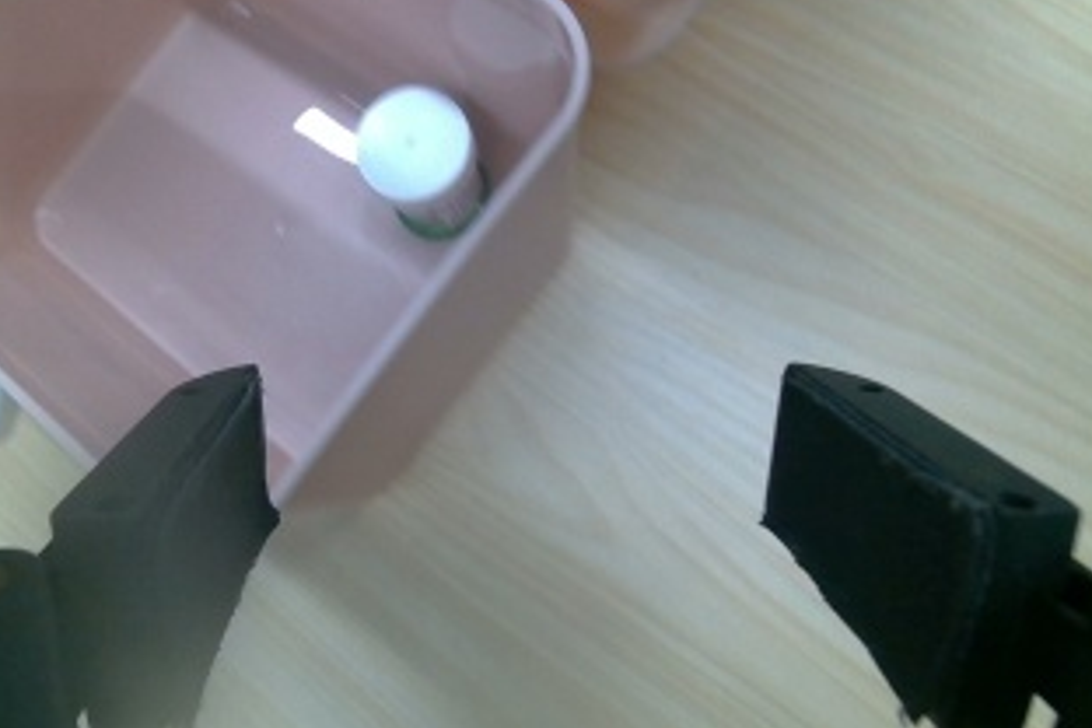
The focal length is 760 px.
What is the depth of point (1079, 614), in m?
0.067
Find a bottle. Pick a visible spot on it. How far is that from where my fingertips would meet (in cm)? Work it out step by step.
Where the fingertips would meet: at (510, 411), depth ≈ 11.2 cm
Bottle: at (421, 159), depth ≈ 25.4 cm
Forward = object depth - fingertip depth = 25.4 - 11.2 = 14.2 cm
Right of the fingertips ≈ -1.8 cm
Down from the fingertips ≈ -7.6 cm
Straight-line distance = sqrt(forward^2 + right^2 + down^2) = sqrt(14.2^2 + (-1.8)^2 + (-7.6)^2) = 16.2 cm
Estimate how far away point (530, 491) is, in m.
0.292
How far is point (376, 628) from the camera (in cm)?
29.3
